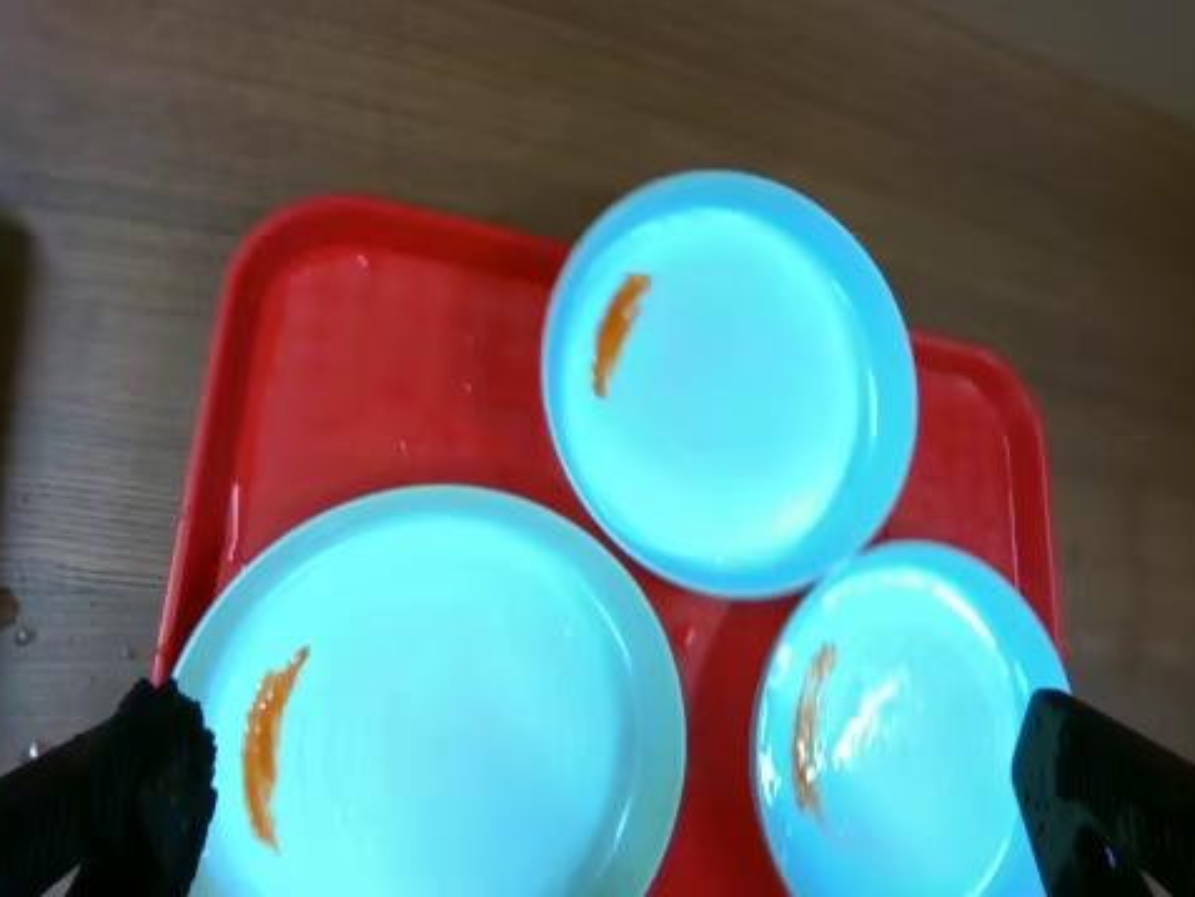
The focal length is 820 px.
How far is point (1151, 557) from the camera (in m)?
0.474
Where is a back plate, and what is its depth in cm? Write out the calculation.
Location: (730, 377)
Edge pixels: (730, 174), (730, 597)
Apparent size = 597 - 174 = 423 px
Physical size ≈ 18.1 cm
Depth = focal length × physical size / apparent size = 820 × 18.1 / 423 = 35.1 cm
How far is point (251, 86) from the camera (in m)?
0.322
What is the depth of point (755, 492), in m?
0.367
